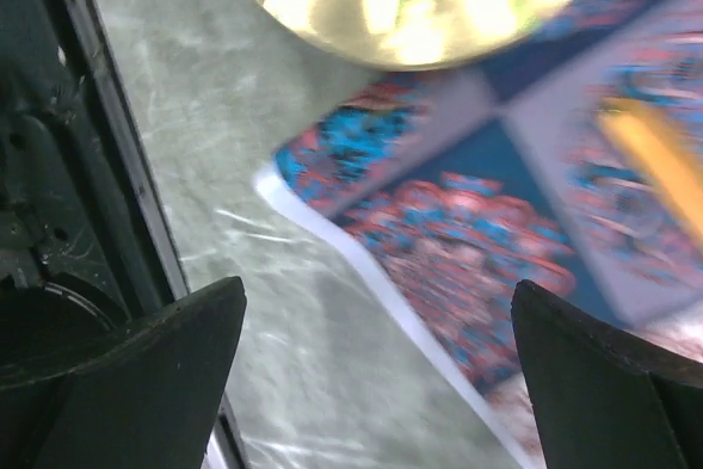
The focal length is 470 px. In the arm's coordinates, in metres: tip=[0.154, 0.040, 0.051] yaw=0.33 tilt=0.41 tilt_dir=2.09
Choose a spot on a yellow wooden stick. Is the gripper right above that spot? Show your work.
Yellow wooden stick: pixel (651, 139)
Spot straight below the gripper: (388, 227)
Error right in the picture ≈ 0.091 m
Error up in the picture ≈ 0.038 m
Picture right, in the arm's axes = (cos(yaw), sin(yaw)) = (cos(0.33), sin(0.33)) = (0.946, 0.324)
Picture up, in the arm's axes = (-sin(yaw), cos(yaw)) = (-0.324, 0.946)
Move = error right · picture right + error up · picture up = 0.091 · (0.946, 0.324) + 0.038 · (-0.324, 0.946) = (0.074, 0.065) m
New position = tip + move = (0.154, 0.040) + (0.074, 0.065) = (0.228, 0.105) m
Length of the move = √(0.074² + 0.065²) = 0.098 m
Lined up (within 0.02 m)? 0.098 ≥ 0.02, so no
